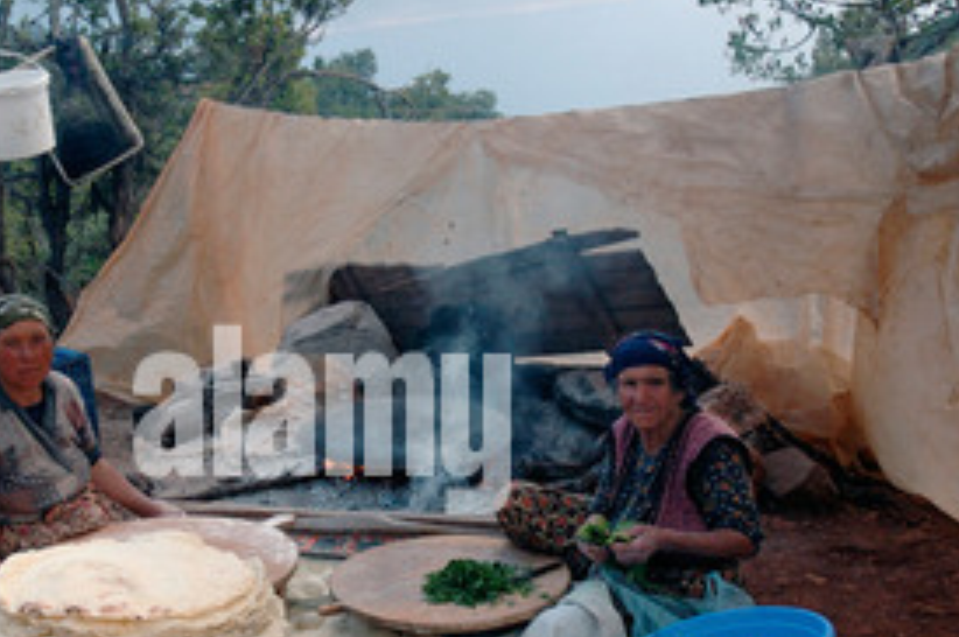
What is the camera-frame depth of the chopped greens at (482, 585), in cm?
361.7
